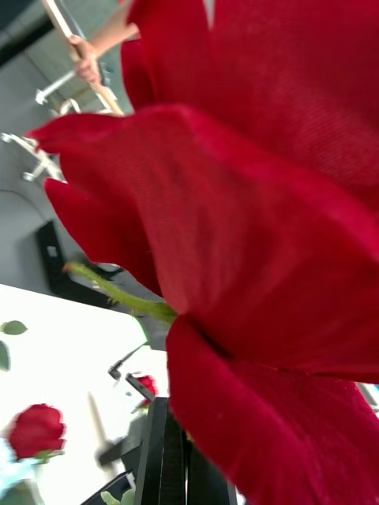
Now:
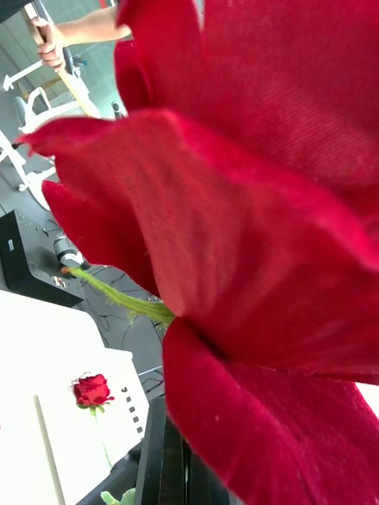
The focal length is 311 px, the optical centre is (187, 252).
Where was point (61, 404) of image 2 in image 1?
[113, 404]
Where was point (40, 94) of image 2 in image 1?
[71, 104]
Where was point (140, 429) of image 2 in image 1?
hidden
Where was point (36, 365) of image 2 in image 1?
[89, 367]
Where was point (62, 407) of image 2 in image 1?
[115, 407]
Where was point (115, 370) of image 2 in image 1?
[160, 371]
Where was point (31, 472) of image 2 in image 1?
[92, 468]
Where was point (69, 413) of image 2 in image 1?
[121, 413]
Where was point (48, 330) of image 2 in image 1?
[96, 333]
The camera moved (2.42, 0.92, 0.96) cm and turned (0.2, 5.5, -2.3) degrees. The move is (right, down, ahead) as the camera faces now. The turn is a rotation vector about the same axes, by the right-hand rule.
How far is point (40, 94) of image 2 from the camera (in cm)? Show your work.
Same point in image 1: (71, 104)
Lens distortion: small
Corrected for the turn = (71, 104) rotated by (-0.2, -5.5, 2.3) degrees = (42, 94)
Disparity in x = 42 − 40 = 2 px, too small to triangulate
Depth ≈ 263.2 cm
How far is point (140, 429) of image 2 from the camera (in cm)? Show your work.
Same point in image 1: hidden, so can't triangulate
Depth ≈ 76.9 cm
